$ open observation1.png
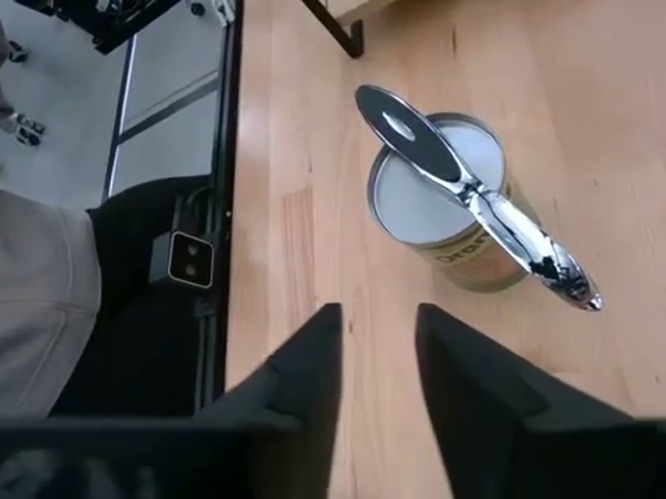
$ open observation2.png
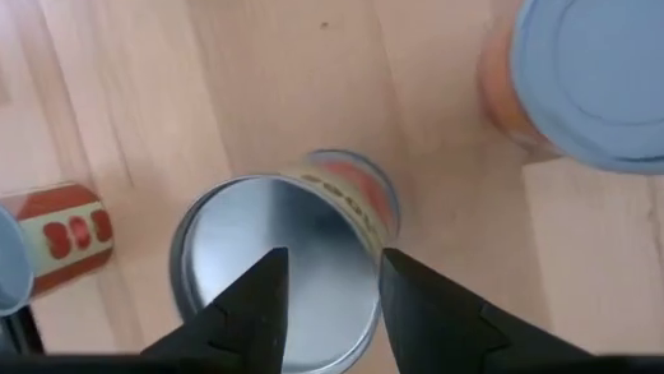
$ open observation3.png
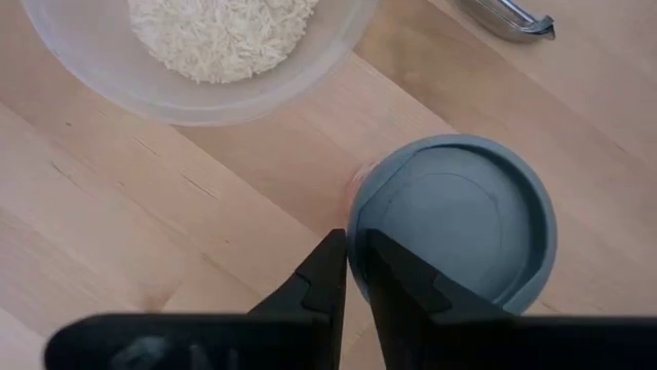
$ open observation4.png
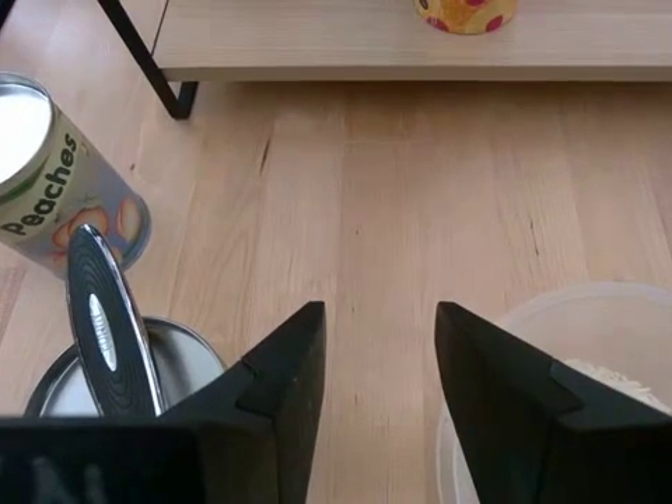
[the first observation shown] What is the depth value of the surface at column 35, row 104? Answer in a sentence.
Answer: The surface at column 35, row 104 appears at a camera distance of 2.711 m.
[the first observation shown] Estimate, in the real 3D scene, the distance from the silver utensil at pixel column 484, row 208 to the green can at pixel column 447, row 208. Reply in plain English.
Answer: Straight-line distance, the silver utensil at pixel column 484, row 208 to the green can at pixel column 447, row 208: 0.019 m.
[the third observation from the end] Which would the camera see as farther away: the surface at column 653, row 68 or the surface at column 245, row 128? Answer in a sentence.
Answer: Between the surface at column 653, row 68 and the surface at column 245, row 128, the one lying at greater depth is the surface at column 245, row 128.
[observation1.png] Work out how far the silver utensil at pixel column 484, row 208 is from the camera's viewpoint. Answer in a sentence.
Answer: In camera coordinates, the silver utensil at pixel column 484, row 208 has a depth of 0.173 m.
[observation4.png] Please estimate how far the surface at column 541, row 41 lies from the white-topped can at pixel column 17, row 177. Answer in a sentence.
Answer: The white-topped can at pixel column 17, row 177 lies at a distance from the surface at column 541, row 41 of about 0.279 m.
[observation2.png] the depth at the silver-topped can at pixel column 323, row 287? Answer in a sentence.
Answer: The silver-topped can at pixel column 323, row 287 has a depth from the camera of 0.118 m.
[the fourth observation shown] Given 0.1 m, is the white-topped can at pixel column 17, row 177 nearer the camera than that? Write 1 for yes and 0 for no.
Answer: 0
